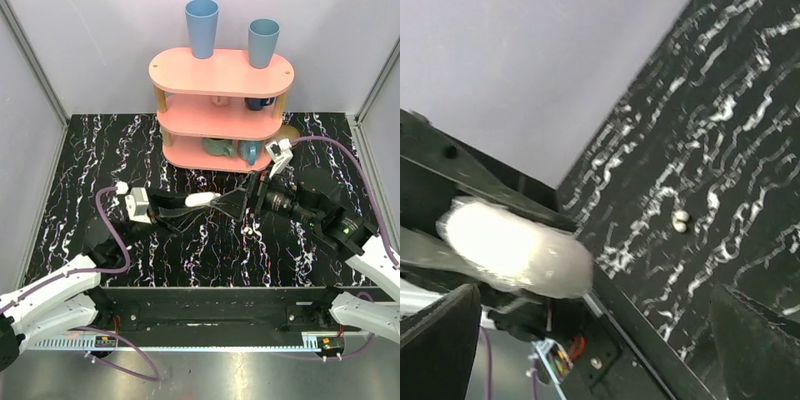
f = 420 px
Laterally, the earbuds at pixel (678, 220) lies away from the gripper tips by 4.5 inches right.
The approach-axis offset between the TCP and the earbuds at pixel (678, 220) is 11.9 inches.
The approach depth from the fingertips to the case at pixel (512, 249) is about 0.7 inches.
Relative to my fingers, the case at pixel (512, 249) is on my left.
